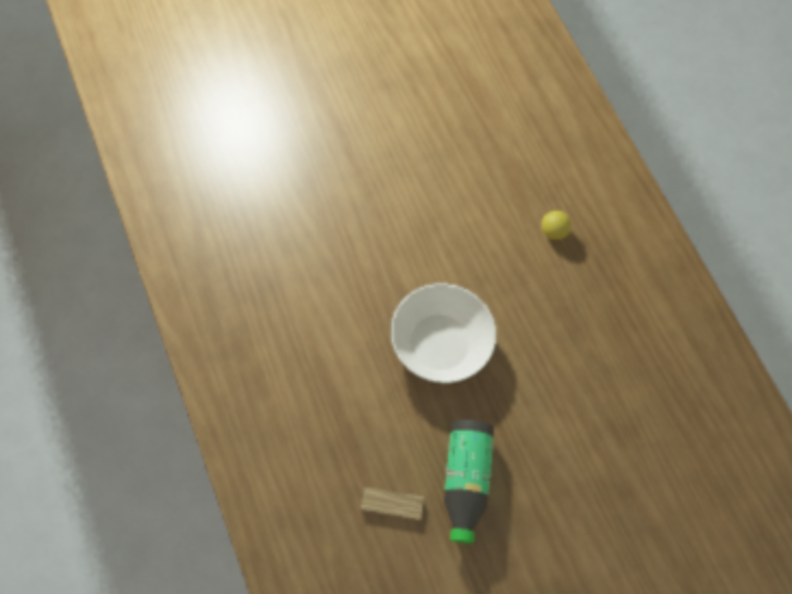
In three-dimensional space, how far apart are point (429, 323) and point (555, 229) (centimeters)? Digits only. 23.1
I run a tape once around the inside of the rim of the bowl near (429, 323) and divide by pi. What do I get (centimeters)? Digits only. 14.1
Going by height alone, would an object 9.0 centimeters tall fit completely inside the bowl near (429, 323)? No.
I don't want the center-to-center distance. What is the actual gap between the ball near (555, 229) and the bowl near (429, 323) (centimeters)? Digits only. 15.9
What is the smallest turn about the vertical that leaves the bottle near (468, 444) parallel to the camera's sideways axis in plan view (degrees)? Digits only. 83
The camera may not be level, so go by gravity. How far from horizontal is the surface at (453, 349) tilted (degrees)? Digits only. 1
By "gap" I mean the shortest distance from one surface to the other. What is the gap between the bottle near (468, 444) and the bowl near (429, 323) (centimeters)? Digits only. 5.4
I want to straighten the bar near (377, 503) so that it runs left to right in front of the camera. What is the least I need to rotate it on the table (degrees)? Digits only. 8
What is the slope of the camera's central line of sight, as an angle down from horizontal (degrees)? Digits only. 67
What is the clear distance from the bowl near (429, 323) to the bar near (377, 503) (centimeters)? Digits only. 15.6
